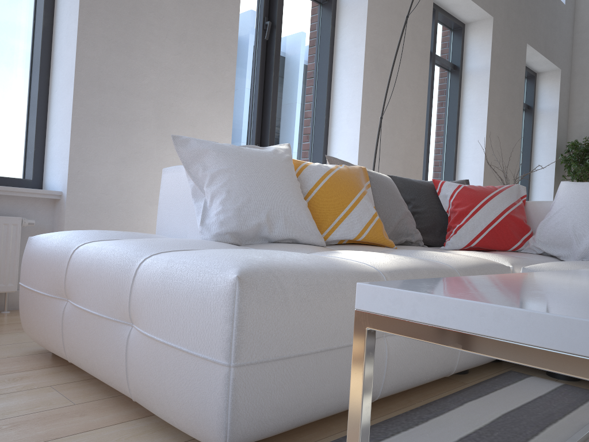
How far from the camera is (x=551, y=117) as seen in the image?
750cm

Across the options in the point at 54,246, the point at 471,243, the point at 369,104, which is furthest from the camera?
the point at 369,104

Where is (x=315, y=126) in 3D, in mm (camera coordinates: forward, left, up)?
(4447, -183, 825)

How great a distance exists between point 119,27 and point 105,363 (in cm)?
199

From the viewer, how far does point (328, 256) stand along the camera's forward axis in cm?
143

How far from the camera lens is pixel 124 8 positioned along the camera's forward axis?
271cm

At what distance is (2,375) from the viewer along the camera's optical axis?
1.54 metres

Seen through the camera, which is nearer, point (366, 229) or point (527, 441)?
point (527, 441)

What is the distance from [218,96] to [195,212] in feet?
4.75

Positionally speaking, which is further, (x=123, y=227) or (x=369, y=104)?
(x=369, y=104)

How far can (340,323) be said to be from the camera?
118cm

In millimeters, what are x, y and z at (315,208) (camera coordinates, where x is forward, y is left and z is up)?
(2111, -87, 54)

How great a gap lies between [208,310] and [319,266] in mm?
308

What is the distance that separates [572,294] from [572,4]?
864 cm

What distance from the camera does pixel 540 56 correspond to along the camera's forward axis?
22.8 ft

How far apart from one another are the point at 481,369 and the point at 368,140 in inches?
103

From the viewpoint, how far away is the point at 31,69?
2.83 m

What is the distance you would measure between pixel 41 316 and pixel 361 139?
3041mm

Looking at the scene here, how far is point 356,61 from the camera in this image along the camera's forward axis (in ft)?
13.9

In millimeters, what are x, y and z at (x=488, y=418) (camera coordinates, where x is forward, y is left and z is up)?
(1400, -531, -542)

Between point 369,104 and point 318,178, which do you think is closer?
point 318,178

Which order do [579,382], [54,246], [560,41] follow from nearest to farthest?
[54,246], [579,382], [560,41]

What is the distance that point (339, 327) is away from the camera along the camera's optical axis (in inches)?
46.6
